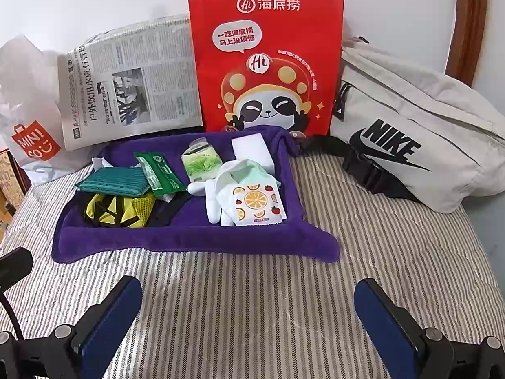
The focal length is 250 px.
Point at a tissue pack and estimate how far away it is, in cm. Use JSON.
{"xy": [201, 159], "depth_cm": 37.5}
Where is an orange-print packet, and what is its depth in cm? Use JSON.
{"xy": [258, 205], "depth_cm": 31.0}
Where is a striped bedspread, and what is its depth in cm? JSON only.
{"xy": [243, 337], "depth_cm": 23.4}
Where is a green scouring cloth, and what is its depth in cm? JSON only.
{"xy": [112, 178], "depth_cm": 33.3}
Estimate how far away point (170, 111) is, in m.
0.40
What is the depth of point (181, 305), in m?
0.26
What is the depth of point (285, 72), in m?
0.35
